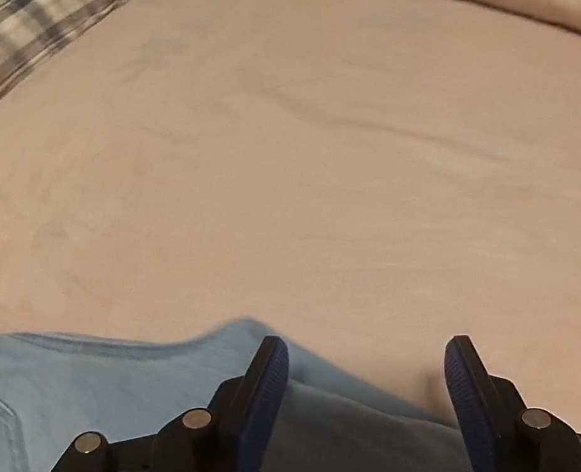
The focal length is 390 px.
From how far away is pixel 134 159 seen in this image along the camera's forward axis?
27.6 centimetres

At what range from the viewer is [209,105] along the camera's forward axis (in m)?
0.306

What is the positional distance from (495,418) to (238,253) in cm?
16.0

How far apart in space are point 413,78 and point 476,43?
12.1 centimetres

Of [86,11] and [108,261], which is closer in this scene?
[108,261]

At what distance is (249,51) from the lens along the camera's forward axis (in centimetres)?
36.2

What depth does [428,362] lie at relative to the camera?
0.161 m

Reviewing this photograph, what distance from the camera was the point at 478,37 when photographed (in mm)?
356

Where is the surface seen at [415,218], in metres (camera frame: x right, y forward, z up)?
(0.069, 0.211, 0.010)

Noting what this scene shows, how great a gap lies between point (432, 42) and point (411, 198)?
23.0 centimetres

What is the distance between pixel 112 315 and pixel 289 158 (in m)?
0.145

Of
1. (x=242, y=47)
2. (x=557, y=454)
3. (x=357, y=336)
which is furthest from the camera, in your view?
(x=242, y=47)

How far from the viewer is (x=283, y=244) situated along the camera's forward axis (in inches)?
8.29

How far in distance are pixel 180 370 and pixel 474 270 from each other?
0.494 feet

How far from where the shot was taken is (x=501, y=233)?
19.8cm

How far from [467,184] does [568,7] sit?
0.402 m

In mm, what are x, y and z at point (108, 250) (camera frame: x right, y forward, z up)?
(-114, 225, -8)

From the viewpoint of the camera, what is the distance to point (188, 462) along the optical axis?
2.59 inches

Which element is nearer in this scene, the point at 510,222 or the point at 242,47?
the point at 510,222

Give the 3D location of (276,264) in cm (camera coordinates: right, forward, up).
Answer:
(-0.7, 20.3, -1.5)

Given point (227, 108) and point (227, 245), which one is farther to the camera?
point (227, 108)

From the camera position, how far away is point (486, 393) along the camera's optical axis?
80 mm

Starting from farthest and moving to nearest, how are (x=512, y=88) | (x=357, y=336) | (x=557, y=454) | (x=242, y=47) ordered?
(x=242, y=47) → (x=512, y=88) → (x=357, y=336) → (x=557, y=454)
